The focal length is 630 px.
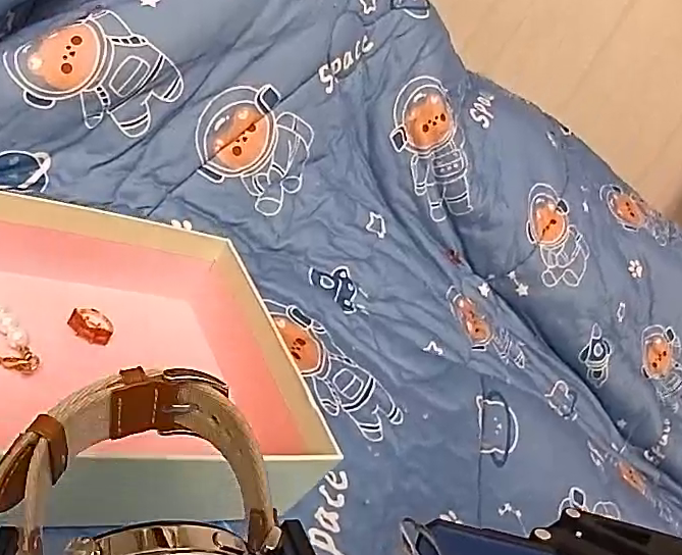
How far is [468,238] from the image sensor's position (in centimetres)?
62.6

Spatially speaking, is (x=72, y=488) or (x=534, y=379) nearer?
(x=72, y=488)

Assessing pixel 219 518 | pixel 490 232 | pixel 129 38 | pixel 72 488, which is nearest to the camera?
pixel 72 488

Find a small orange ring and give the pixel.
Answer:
[91, 323]

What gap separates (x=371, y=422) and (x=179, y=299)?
0.14m

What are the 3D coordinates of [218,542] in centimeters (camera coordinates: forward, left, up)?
(9.4, 1.9, -4.3)

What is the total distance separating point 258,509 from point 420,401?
336 mm

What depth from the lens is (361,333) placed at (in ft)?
1.52

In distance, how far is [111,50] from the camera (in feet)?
1.16

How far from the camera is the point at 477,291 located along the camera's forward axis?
644 millimetres

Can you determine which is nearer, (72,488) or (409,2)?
(72,488)

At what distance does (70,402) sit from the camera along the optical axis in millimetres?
122

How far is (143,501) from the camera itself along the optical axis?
0.694 feet

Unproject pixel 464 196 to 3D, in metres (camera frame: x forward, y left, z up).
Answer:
(0.601, -0.122, 0.079)

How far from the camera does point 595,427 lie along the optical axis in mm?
666

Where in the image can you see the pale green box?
[73,480]

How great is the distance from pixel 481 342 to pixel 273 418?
0.34 meters

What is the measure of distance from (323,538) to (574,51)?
1.38 m

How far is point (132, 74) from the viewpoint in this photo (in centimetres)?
36.7
